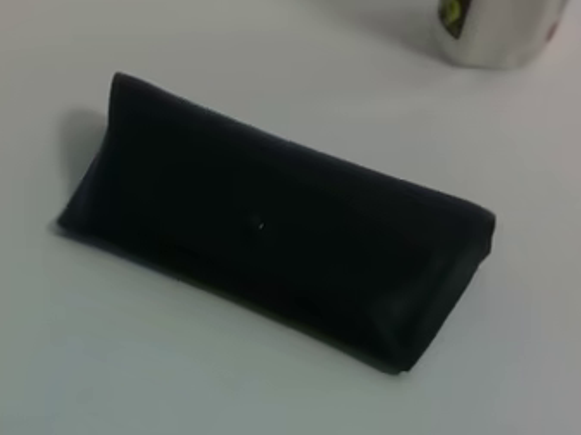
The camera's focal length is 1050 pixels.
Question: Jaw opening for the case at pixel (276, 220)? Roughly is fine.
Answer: 0.06 meters

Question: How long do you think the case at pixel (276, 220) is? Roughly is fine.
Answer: 0.15 meters

